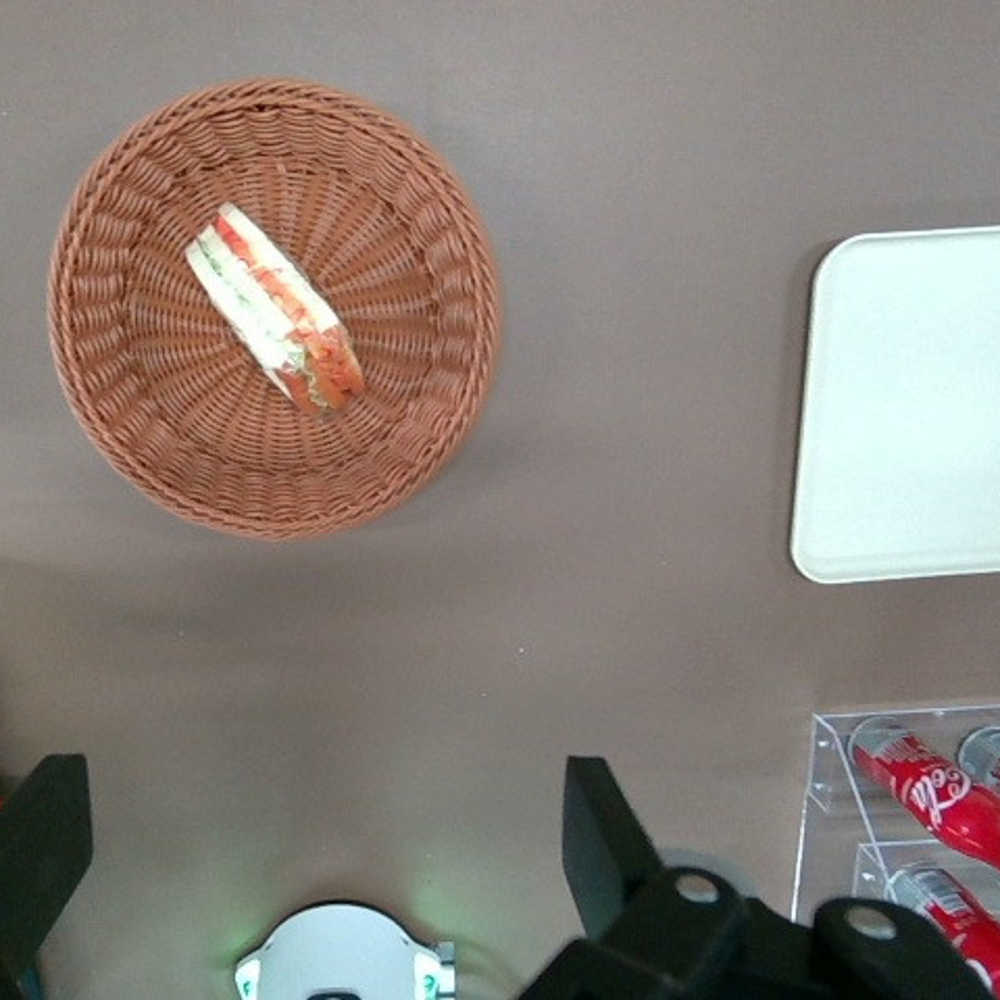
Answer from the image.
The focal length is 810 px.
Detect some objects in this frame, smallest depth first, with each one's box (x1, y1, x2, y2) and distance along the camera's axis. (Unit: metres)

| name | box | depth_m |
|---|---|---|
| wrapped sandwich | [185, 204, 365, 415] | 0.478 |
| brown wicker basket | [48, 79, 500, 540] | 0.577 |

